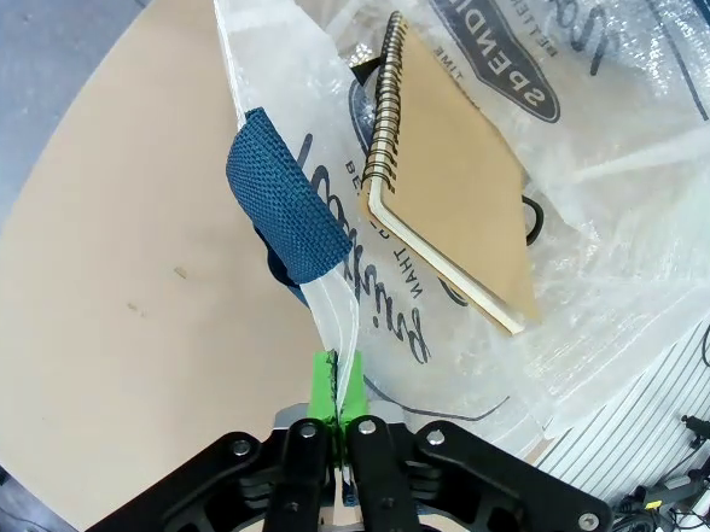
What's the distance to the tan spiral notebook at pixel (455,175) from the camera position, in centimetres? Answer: 23.9 centimetres.
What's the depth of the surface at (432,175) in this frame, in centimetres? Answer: 22.1 centimetres.
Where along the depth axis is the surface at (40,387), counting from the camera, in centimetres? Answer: 37.1 centimetres.
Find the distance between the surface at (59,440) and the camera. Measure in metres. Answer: 0.380 metres.
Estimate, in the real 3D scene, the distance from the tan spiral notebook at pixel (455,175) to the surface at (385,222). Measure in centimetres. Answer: 7.7 centimetres.
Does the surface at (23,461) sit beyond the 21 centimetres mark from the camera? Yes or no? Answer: Yes.
